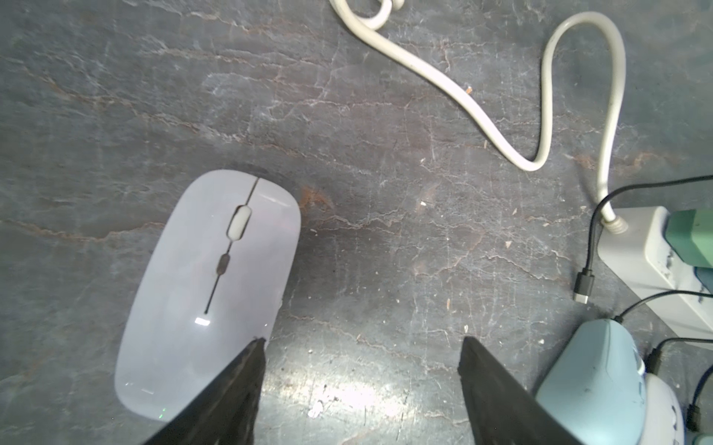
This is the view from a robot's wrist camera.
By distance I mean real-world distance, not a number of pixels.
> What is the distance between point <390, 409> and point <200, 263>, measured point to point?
The real-world distance between point <390, 409> and point <200, 263> is approximately 13.2 cm.
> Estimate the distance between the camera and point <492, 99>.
In this image, the depth of point <492, 99> is roughly 19.0 cm.
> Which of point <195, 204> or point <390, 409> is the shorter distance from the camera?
Of point <195, 204> and point <390, 409>, the camera is closer to point <195, 204>.
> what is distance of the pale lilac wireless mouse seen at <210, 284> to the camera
The z-distance from the camera to the pale lilac wireless mouse seen at <210, 284> is 10.8 cm.
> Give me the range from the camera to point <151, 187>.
The depth of point <151, 187> is 12.1 cm.
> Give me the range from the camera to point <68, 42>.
As far as I can tell, point <68, 42> is 11.7 cm from the camera.
